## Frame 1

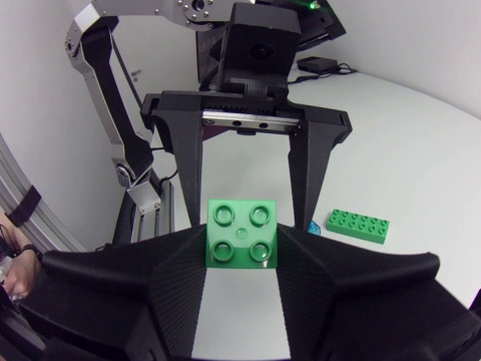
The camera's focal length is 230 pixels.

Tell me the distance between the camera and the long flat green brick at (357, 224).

0.301 metres

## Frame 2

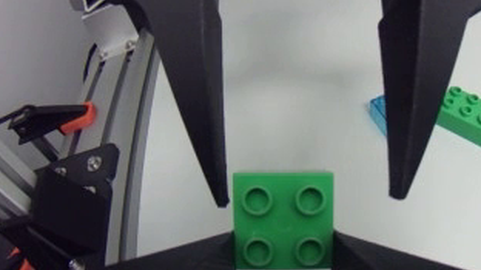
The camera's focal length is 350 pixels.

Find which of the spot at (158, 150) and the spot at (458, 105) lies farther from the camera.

the spot at (158, 150)

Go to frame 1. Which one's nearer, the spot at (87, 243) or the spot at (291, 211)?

the spot at (291, 211)

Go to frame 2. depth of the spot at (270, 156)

0.281 metres

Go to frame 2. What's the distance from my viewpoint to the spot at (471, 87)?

0.266 metres

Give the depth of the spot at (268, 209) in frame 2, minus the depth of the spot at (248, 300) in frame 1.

-0.185 metres

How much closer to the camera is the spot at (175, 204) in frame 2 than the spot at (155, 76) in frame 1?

2.308 metres

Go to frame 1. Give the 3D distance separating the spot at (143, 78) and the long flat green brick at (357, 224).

2.980 metres

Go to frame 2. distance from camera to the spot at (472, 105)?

0.230 metres

